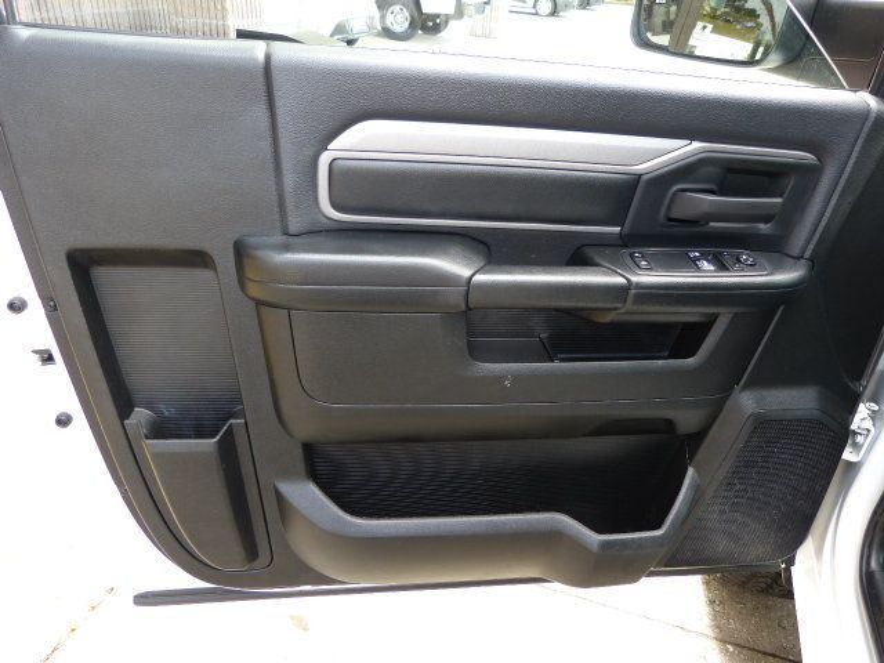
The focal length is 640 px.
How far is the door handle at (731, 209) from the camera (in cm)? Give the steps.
Endpoints: (667, 205), (779, 210)
Real size ≈ 12.4 cm
Size in pixels = √((779 - 667)² + (210 - 205)²) = 112 px
Distance = focal length × real size / size in pixels = 640 × 12.4 / 112 = 70.9 cm
